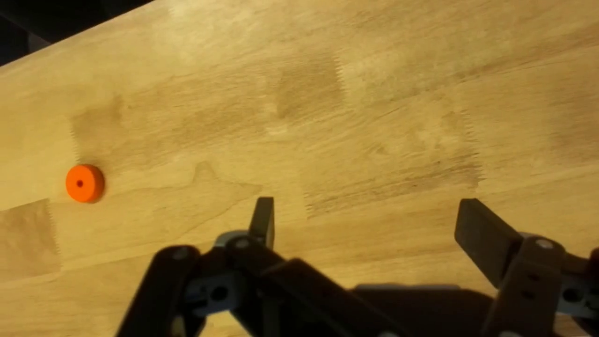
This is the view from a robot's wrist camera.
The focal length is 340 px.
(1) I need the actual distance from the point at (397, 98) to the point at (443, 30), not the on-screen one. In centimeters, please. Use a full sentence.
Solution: The distance from the point at (397, 98) to the point at (443, 30) is 5.7 cm.
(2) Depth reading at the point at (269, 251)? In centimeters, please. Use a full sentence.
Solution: The point at (269, 251) sits 11.2 cm from the camera.
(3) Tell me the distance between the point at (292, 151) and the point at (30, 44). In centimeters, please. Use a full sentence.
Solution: The direct distance between the point at (292, 151) and the point at (30, 44) works out to 158.9 cm.
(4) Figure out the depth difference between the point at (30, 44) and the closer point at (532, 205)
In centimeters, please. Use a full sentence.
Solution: From the camera, the point at (30, 44) is more distant than the point at (532, 205) by 112.1 cm.
